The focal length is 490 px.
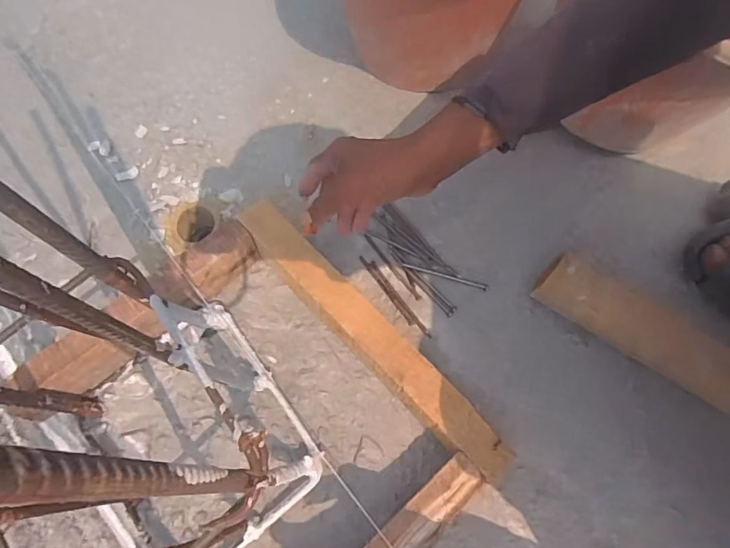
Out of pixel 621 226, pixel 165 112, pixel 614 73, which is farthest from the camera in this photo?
pixel 165 112

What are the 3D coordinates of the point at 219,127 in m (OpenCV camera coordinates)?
(-0.194, -0.196, 0.652)

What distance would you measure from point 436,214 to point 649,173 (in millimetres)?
279

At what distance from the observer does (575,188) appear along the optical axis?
0.604 m

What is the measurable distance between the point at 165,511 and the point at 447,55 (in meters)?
0.582

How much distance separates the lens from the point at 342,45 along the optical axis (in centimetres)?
69.6

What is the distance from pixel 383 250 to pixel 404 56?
0.778ft

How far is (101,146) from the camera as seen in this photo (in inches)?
25.30

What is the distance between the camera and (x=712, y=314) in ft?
1.649

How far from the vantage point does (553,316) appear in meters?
0.543

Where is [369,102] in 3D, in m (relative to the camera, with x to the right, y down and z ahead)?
(0.005, -0.232, 0.657)

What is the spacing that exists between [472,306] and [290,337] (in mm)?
207

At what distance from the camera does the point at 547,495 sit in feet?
1.582

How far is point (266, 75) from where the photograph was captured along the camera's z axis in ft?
2.207

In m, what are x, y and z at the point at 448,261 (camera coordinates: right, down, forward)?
(0.097, -0.015, 0.568)

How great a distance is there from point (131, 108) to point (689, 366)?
28.99 inches

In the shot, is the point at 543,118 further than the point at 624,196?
No

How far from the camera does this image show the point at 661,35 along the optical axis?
1.152 feet

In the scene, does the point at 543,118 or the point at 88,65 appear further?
the point at 88,65

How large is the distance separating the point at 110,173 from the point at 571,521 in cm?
66.1

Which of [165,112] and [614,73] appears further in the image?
[165,112]

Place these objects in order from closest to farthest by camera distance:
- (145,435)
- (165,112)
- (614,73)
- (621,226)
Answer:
1. (614,73)
2. (145,435)
3. (621,226)
4. (165,112)

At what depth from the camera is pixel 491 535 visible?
1.533ft
